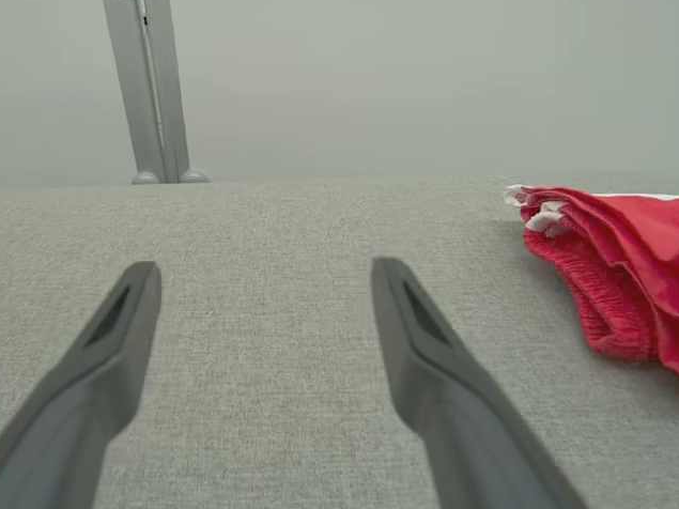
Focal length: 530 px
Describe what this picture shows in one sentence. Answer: Two gripper fingers reach over a grey textured surface, with a piece of folded fabric at the right and a pale wall behind.
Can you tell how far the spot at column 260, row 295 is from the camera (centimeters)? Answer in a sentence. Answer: The spot at column 260, row 295 sits 28.8 cm from the camera.
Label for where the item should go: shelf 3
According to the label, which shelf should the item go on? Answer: The item should go on shelf 3.
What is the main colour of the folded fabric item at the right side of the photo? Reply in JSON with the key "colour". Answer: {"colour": "red"}
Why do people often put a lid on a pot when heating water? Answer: A lid keeps the heat in, so the water boils faster.
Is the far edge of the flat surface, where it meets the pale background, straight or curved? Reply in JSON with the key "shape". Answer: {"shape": "straight"}
